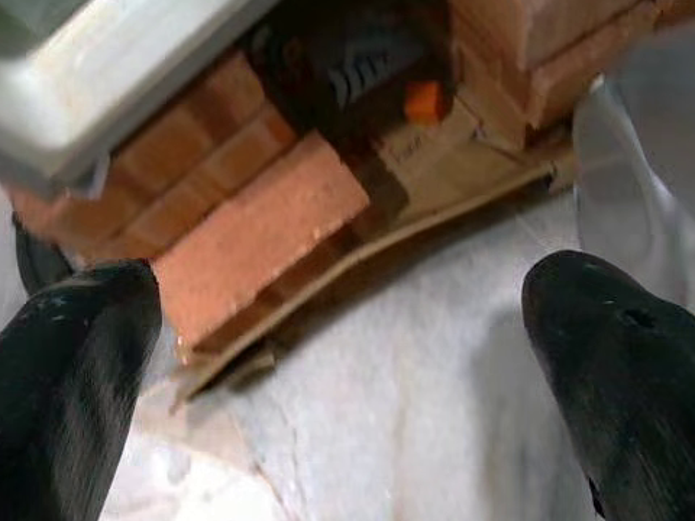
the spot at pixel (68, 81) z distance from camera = 14.9 inches
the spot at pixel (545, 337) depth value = 3.8 inches
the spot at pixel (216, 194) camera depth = 20.4 inches
